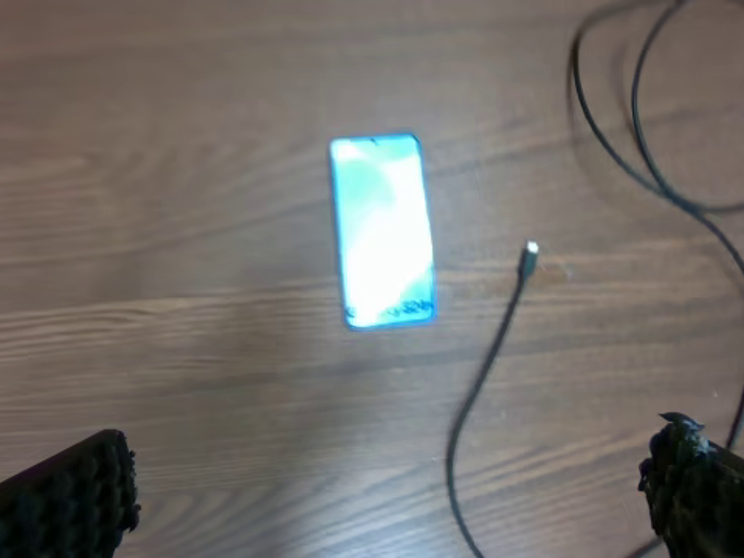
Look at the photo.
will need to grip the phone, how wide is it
7.9 centimeters

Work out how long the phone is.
15.8 centimeters

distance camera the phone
42.1 centimeters

